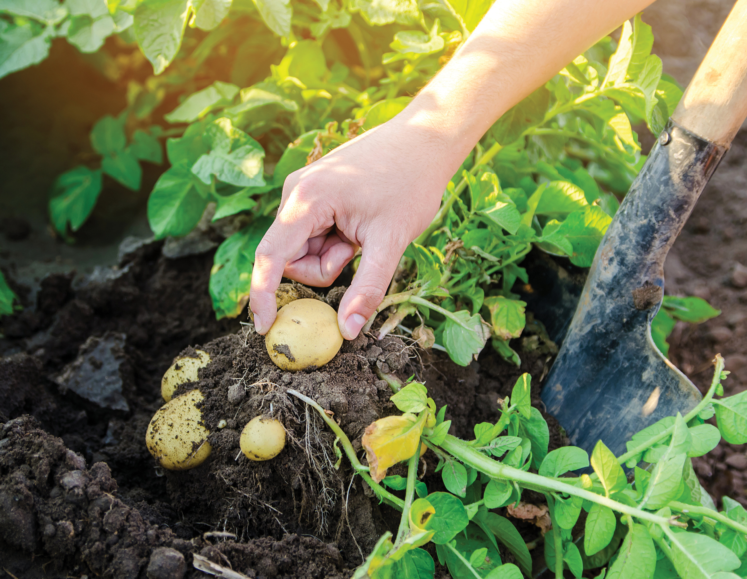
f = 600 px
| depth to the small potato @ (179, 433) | 0.329 m |
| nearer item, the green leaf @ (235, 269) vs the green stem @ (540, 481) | the green stem |
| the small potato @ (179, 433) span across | 0.042 m |
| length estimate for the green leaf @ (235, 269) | 0.076 m |
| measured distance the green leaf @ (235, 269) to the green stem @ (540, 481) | 0.254 m |
